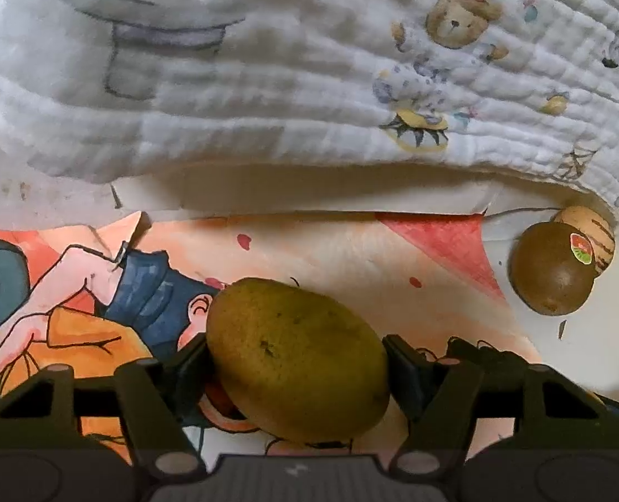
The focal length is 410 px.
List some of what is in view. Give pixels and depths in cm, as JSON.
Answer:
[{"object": "big green-yellow fruit", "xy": [296, 356], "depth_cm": 12.0}]

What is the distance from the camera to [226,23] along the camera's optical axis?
7.4cm

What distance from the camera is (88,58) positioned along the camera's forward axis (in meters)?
0.061

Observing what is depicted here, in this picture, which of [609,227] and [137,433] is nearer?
[137,433]

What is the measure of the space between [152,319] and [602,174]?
0.265 meters

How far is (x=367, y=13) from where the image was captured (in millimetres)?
100

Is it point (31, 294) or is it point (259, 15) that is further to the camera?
point (31, 294)

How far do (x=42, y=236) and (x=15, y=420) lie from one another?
138 millimetres

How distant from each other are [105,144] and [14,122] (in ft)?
0.070

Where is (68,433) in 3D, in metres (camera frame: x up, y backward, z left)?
(-0.034, -0.061, 0.044)

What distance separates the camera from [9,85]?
0.059m

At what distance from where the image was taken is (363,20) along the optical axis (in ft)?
0.330

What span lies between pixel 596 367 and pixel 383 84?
223mm

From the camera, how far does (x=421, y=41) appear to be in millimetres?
118

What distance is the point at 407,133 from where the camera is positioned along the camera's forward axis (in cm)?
14.0

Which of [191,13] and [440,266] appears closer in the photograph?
[191,13]

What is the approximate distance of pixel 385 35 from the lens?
10.9 centimetres

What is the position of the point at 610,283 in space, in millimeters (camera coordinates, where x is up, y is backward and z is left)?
(-28, -271, -248)
